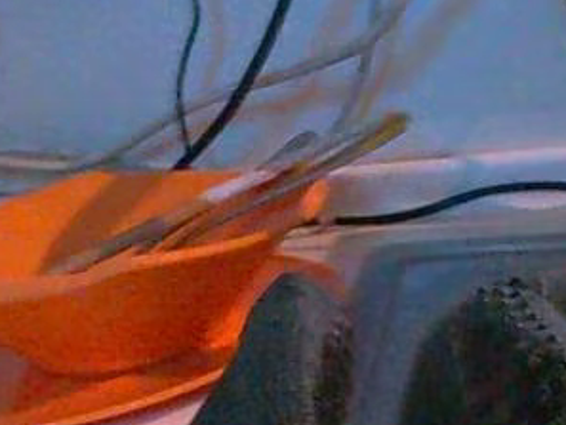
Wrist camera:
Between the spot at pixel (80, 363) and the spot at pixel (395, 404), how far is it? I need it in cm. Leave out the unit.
12.7

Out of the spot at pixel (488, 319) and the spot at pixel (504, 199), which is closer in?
spot at pixel (488, 319)

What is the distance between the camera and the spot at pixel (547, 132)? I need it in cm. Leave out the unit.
44.0

